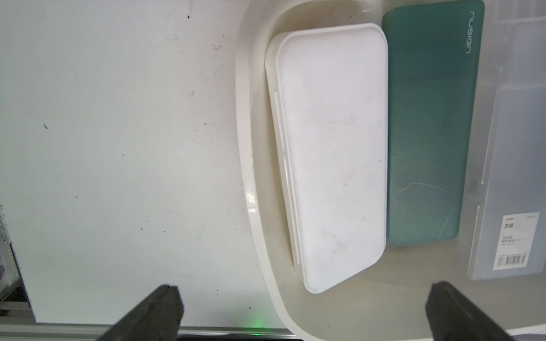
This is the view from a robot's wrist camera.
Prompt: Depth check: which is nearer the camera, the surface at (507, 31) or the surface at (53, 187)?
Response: The surface at (507, 31)

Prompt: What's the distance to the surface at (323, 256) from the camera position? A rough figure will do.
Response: 225 mm

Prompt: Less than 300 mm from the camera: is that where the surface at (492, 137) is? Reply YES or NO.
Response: YES

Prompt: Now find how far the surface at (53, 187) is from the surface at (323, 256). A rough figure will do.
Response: 258 mm

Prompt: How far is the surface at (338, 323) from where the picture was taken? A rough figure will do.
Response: 235 mm

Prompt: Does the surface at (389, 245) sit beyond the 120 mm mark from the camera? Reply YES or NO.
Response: YES

